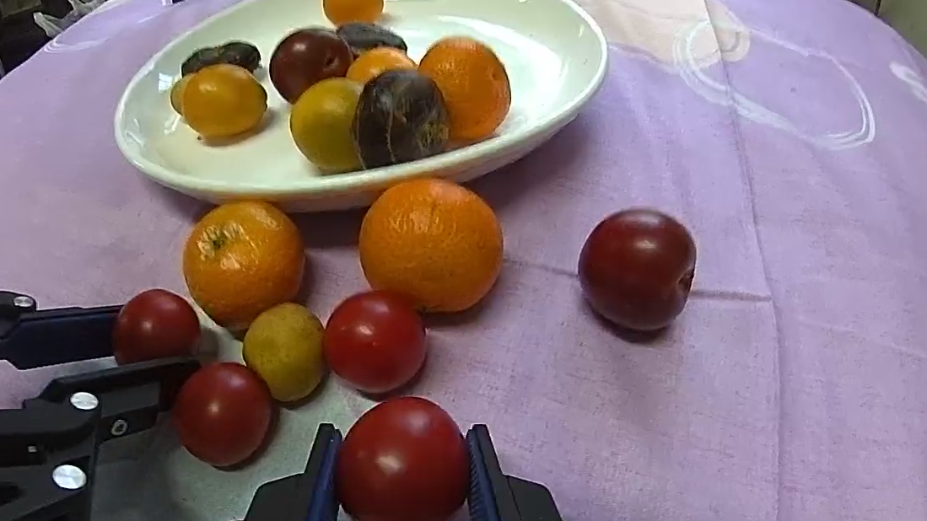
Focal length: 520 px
Question: Would a gripper moving from the yellowish fruit at pixel (x=285, y=350) to the dark red plum at pixel (x=637, y=267) need to go rightward in the frame?
Answer: yes

Question: To pass between the yellowish fruit at pixel (x=285, y=350) and the dark red plum at pixel (x=637, y=267) without going around either, which side of the yellowish fruit at pixel (x=285, y=350) should the fingers skim past, left or right?
Answer: right

